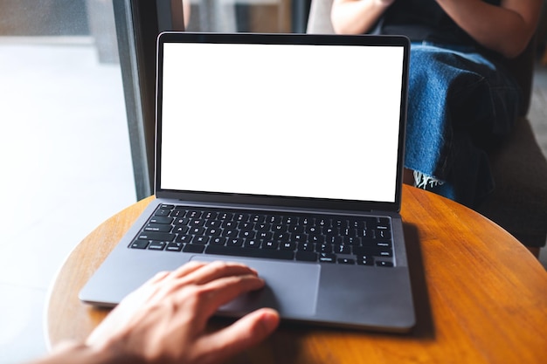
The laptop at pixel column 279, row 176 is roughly 341 mm across.
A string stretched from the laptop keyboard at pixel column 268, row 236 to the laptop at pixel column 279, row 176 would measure 92 mm.
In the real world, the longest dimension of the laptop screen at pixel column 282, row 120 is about 286 mm.
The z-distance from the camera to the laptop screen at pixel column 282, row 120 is 886 mm.
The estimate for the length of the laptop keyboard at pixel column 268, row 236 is 273 mm.
